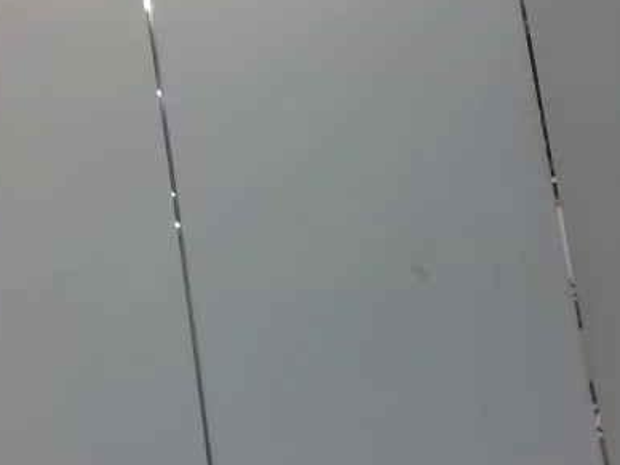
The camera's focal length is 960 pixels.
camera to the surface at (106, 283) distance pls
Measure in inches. 34
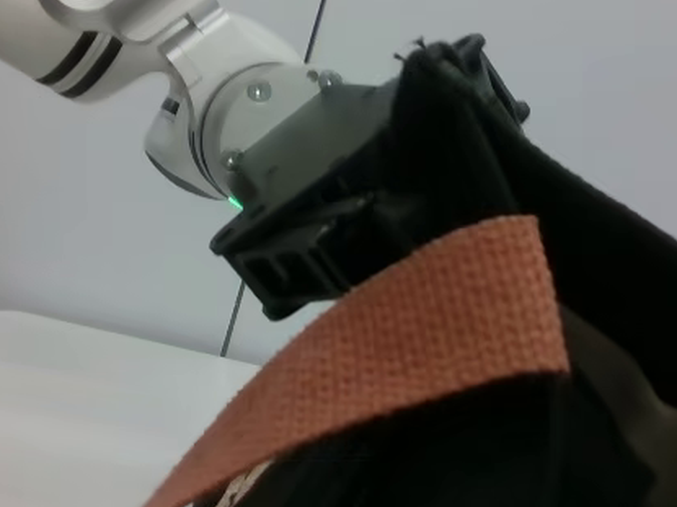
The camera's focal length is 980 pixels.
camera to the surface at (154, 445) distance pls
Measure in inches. 25
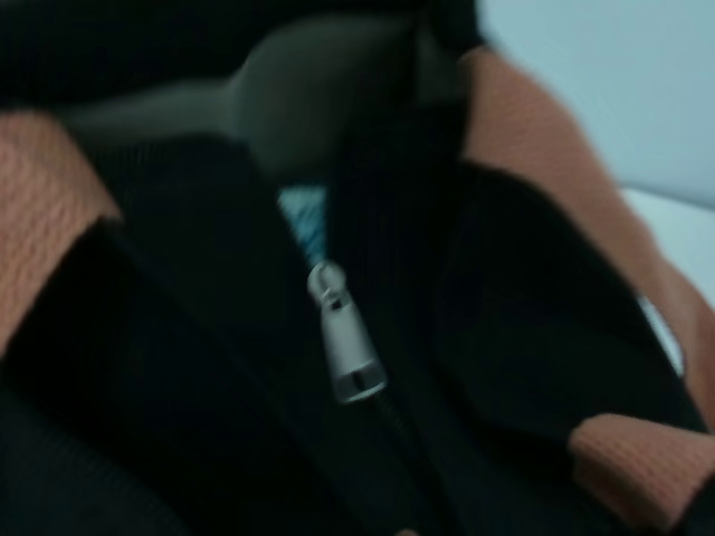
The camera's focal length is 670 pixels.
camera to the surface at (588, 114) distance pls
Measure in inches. 28
